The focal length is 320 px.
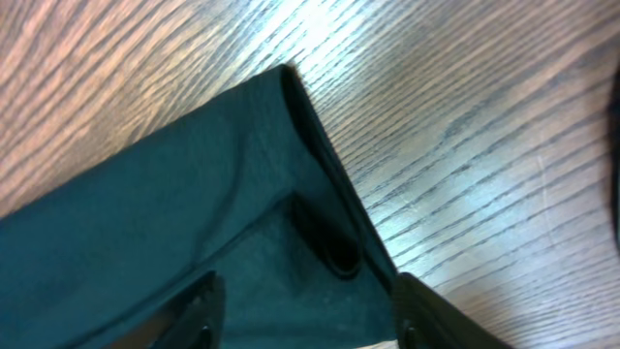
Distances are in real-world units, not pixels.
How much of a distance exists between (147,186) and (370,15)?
0.15 metres

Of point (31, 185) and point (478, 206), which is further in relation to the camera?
point (31, 185)

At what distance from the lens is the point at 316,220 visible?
0.569 feet

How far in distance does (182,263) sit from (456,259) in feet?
0.54

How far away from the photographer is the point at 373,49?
138 millimetres

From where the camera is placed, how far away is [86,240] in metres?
0.21

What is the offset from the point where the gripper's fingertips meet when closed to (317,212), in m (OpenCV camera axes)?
(0.006, -0.013, 0.077)

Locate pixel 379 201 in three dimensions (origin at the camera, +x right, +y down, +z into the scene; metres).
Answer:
(0.038, 0.015, 0.166)

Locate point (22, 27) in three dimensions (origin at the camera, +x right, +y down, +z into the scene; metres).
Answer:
(-0.148, -0.076, 0.162)

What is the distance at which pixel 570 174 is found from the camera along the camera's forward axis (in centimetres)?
14.4

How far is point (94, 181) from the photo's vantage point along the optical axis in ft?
0.62

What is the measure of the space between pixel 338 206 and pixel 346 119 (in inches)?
1.81

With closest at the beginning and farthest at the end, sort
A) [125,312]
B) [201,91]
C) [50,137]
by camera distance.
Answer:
[201,91], [50,137], [125,312]

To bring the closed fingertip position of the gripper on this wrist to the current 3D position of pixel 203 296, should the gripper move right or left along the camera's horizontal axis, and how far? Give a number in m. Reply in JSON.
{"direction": "left", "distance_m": 0.026}

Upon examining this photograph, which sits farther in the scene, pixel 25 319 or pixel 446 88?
pixel 25 319

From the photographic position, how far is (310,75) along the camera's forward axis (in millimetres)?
147

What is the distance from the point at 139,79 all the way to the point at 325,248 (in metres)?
0.14

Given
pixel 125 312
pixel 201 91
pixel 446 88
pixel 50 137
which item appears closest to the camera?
pixel 446 88

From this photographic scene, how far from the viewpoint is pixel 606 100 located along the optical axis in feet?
0.43

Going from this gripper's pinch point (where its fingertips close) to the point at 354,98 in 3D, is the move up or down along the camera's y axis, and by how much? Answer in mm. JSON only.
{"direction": "up", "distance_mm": 70}

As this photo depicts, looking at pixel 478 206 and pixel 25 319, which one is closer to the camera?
pixel 478 206

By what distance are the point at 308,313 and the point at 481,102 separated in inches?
6.11

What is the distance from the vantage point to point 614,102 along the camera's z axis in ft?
0.42

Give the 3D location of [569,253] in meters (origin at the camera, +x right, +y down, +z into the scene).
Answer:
(0.134, 0.041, 0.159)

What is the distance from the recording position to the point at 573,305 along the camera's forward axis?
0.17m

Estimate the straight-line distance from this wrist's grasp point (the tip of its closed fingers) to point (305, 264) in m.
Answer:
0.09

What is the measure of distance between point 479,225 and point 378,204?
0.05 m
